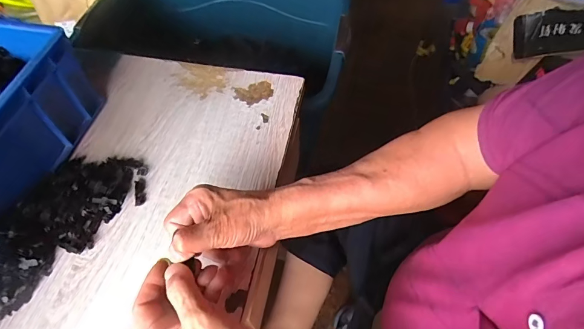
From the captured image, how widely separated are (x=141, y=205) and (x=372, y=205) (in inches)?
11.05

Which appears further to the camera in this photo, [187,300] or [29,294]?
[29,294]

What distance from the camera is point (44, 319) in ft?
1.217

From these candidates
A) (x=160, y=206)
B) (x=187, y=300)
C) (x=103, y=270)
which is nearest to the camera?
(x=187, y=300)

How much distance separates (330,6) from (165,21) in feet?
1.427

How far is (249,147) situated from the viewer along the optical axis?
0.484 metres

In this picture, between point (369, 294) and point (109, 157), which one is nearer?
point (109, 157)

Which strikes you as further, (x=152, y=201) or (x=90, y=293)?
(x=152, y=201)

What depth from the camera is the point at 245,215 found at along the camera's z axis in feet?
1.097

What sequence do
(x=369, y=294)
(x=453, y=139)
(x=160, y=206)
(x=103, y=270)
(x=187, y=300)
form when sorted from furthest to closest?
1. (x=369, y=294)
2. (x=160, y=206)
3. (x=103, y=270)
4. (x=453, y=139)
5. (x=187, y=300)

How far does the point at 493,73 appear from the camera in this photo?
899mm

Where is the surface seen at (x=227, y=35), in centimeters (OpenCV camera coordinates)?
(-17.3, -34.2, 94.2)

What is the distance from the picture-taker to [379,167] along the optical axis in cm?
36.2

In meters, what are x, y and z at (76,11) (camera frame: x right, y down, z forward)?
(-0.946, -0.673, 1.553)

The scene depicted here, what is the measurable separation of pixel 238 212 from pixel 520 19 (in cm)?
80.4

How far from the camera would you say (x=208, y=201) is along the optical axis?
13.70 inches

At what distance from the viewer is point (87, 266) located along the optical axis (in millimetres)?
400

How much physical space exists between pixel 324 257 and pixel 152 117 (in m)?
0.341

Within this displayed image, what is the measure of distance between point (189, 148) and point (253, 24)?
1.777 ft

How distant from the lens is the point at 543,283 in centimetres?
22.8

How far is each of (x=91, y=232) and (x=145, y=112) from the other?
0.190 meters

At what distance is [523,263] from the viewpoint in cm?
24.5

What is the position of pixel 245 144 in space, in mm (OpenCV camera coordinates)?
(-64, -27, 486)
